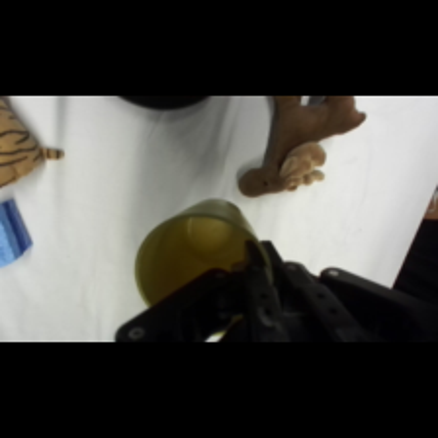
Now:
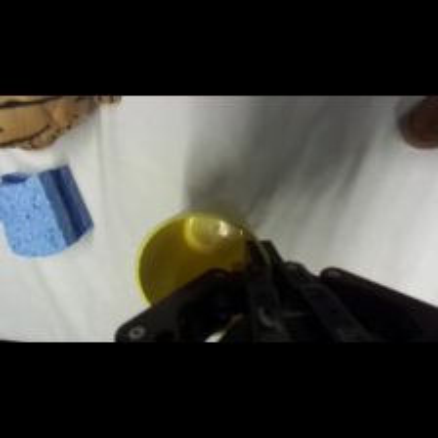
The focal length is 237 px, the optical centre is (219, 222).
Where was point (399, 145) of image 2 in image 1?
[240, 192]
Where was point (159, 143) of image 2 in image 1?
[92, 186]
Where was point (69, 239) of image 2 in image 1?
[16, 254]
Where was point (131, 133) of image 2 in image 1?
[71, 178]
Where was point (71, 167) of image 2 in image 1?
[16, 200]
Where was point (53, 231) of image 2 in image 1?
[4, 249]
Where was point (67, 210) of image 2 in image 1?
[14, 233]
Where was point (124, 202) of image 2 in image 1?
[62, 225]
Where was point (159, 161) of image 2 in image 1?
[92, 197]
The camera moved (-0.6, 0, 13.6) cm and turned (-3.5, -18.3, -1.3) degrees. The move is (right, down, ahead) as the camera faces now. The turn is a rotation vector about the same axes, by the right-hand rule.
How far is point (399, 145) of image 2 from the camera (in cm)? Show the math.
Match in image 1: (240, 192)
Lens distortion: small
Corrected for the turn = (240, 192) rotated by (3.5, 18.3, 1.3) degrees = (323, 175)
Disparity in x = 323 - 399 = -76 px
Pixels from centre = 323 - 219 = 104 px
Depth = (focal length · move right - pixels from centre · move ahead) / disparity = (237 · (-0.6) - 104 · 13.6) / (-76) = (-142.2 - 1414.4) / (-76) = -1556.6 / (-76) = 20.5 cm
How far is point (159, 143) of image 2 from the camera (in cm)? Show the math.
Match in image 1: (92, 186)
Lens distortion: small
Corrected for the turn = (92, 186) rotated by (3.5, 18.3, 1.3) degrees = (178, 174)
Disparity in y = 174 - 143 = 31 px
Pixels from centre = 174 - 222 = -48 px
Depth = (focal length · move down - pixels from centre · move ahead) / disparity = (237 · 0 - (-48) · 13.6) / 31 = (0 - (-652.8)) / 31 = 652.8 / 31 = 21.1 cm
